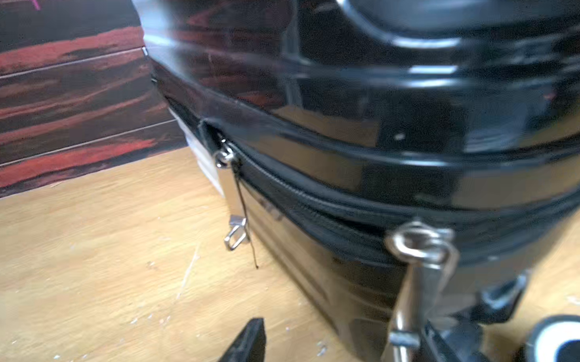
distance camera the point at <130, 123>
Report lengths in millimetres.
Seen from the camera, the point at <130, 123> lies at a depth of 485 millimetres.
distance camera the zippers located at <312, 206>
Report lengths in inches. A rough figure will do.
In this image, the depth of the zippers located at <312, 206> is roughly 4 inches.
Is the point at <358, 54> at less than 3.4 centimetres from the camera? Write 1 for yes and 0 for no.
0
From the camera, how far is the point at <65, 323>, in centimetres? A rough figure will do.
From the lens, the point at <65, 323> is about 24 centimetres away.
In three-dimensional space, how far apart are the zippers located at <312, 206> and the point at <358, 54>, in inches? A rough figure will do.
distance from the zippers located at <312, 206> to the point at <358, 54> is roughly 2 inches
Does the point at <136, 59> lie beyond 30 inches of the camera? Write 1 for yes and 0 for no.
0
